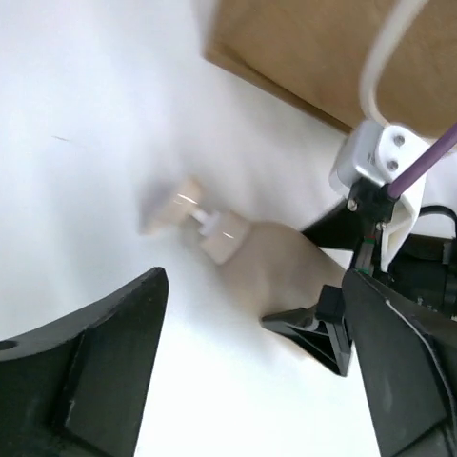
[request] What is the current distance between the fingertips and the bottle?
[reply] roughly 16.6 cm
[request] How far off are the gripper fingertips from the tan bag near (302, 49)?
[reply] roughly 29.6 cm
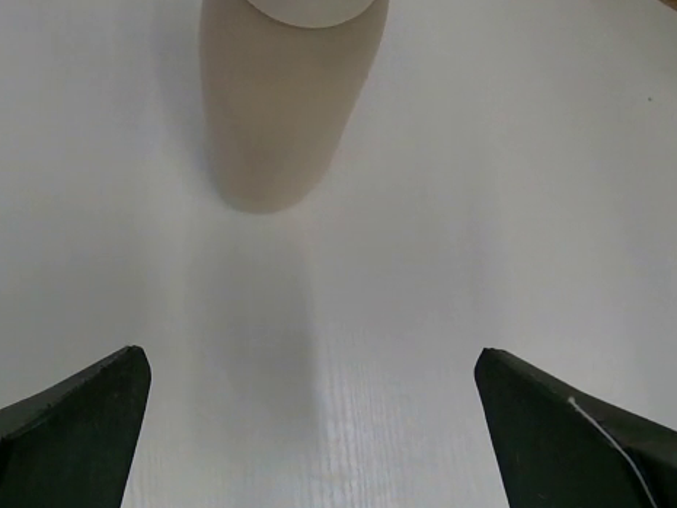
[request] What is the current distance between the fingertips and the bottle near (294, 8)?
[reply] roughly 9.5 cm
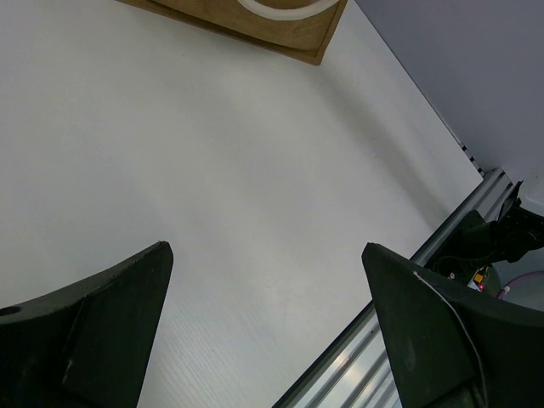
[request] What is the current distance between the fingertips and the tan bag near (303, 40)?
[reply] roughly 44.6 cm
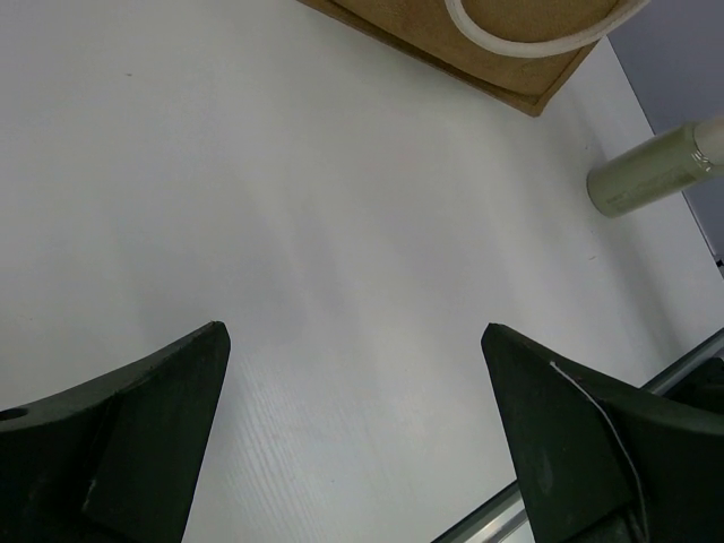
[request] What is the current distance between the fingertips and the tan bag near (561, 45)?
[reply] roughly 36.6 cm
